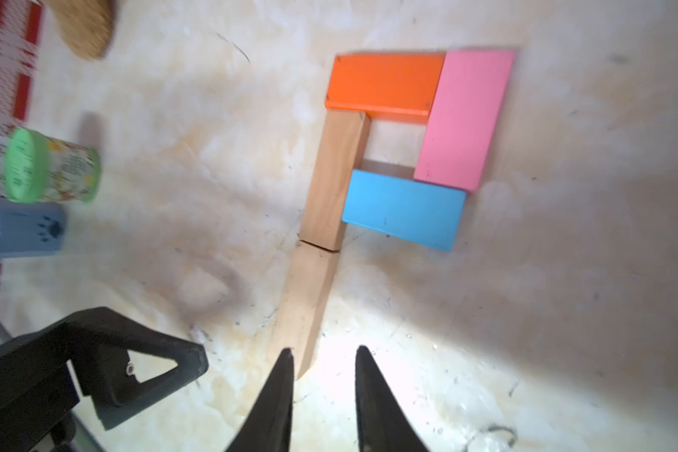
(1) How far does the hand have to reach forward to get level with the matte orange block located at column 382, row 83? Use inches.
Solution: Close to 3.6 inches.
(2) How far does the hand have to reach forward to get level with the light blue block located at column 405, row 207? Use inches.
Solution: Close to 2.3 inches.
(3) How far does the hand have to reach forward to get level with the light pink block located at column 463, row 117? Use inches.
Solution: Close to 2.6 inches.
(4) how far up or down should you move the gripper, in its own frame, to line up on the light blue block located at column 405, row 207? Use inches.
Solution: It's 1.4 inches up.
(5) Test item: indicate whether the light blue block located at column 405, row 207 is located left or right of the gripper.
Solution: Easy: right.
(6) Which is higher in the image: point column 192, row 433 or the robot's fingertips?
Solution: In the image, the robot's fingertips appear higher than point column 192, row 433.
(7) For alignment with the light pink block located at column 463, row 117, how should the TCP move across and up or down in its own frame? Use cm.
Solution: Move 6.8 centimetres to the right and 7.6 centimetres up.
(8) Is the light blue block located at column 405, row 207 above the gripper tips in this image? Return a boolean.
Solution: True.
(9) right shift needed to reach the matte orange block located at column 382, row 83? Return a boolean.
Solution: True
